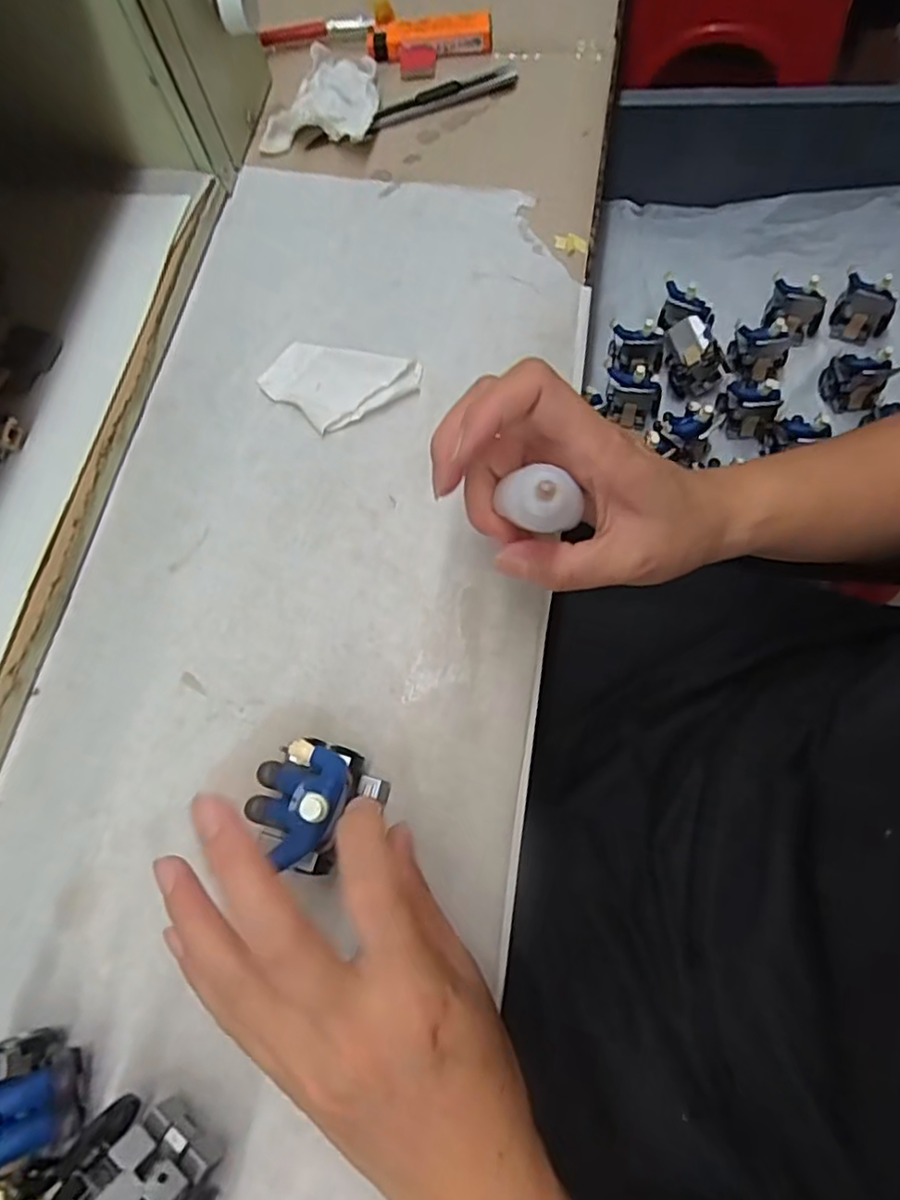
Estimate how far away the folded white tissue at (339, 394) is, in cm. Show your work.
Edge pixels: (265, 370), (416, 391)
Actual span: about 8.0 cm
Span in pixels = sqrt((416 - 265)^2 + (391 - 370)^2) = 152 px
Focal length: about 640 px
Distance = focal length * actual span / span in pixels = 640 * 8.0 / 152 = 33.7 cm
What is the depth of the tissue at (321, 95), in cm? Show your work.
Edge pixels: (269, 116), (375, 116)
Actual span: about 6.6 cm
Span in pixels = 375 - 269 = 106 px
Distance = focal length * actual span / span in pixels = 640 * 6.6 / 106 = 39.8 cm
